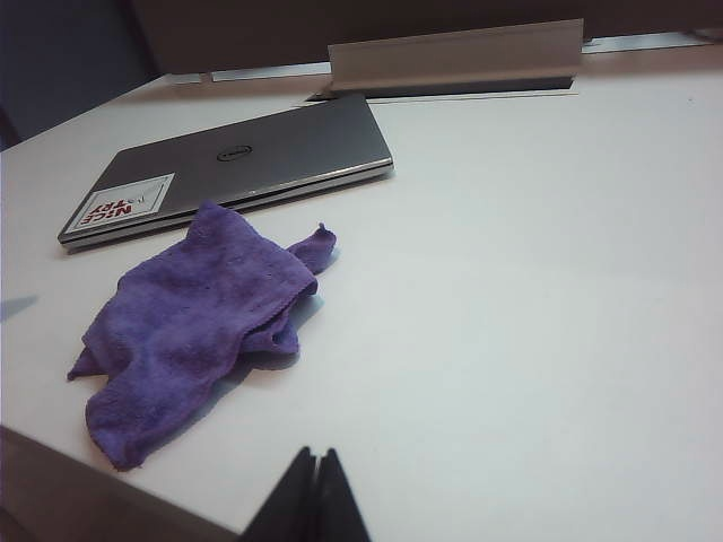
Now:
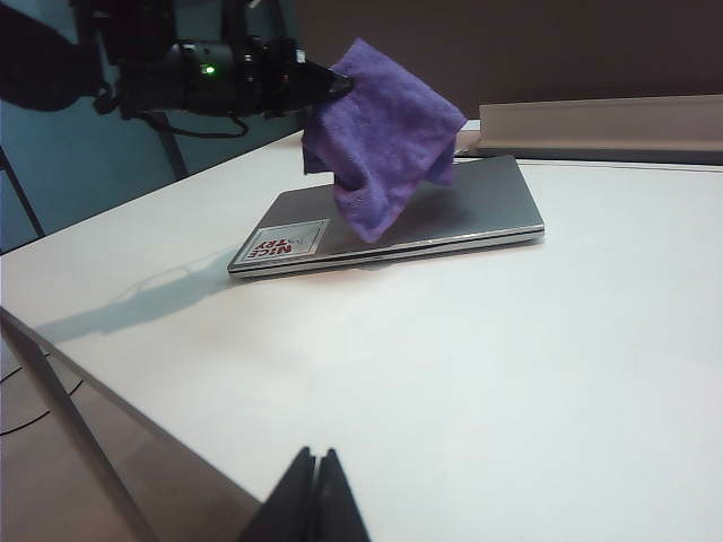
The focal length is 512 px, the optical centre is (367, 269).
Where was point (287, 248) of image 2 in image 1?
[126, 209]
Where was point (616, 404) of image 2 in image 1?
[455, 317]
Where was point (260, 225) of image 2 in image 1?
[95, 188]
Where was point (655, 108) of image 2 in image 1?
[490, 40]
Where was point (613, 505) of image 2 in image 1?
[452, 408]
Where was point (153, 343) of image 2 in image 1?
out of view
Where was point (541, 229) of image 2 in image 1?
[390, 163]
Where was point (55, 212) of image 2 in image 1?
out of view
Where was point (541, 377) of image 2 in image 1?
[389, 303]
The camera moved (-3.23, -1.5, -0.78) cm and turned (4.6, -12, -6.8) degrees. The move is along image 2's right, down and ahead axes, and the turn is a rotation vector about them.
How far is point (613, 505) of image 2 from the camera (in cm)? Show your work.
Match in image 1: (452, 408)
Lens distortion: small
Corrected for the turn = (452, 408) rotated by (-4.6, 12, 6.8) degrees = (550, 479)
Disparity in x = 550 - 613 = -63 px
Pixels from centre = 550 - 367 = 183 px
Depth = (focal length * move right - pixels from centre * move ahead) / disparity = (512 * (-3.23) - 183 * (-0.78)) / (-63) = (-1653.76 - (-142.74)) / (-63) = -1511.02 / (-63) = 24.0 cm
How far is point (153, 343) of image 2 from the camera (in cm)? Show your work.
Match in image 1: out of view, so can't triangulate
Estimated depth ≈ 47.0 cm
